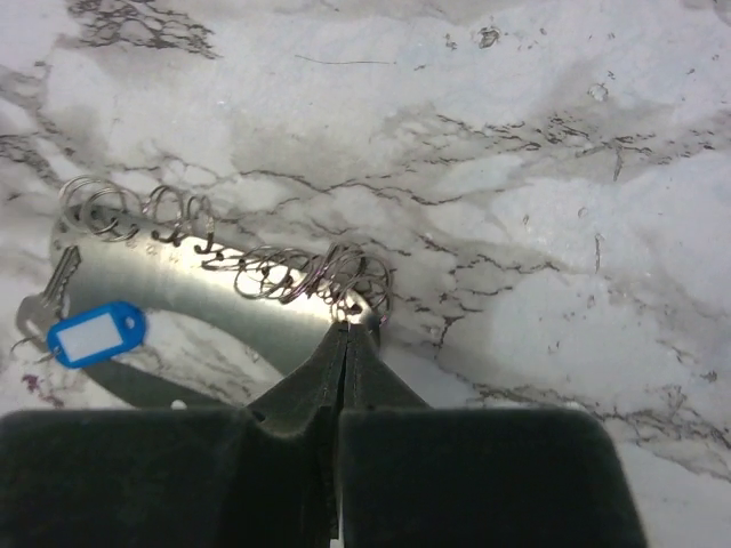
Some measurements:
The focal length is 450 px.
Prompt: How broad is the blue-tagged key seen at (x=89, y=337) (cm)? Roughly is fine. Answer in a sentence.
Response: The blue-tagged key seen at (x=89, y=337) is approximately 2 centimeters in width.

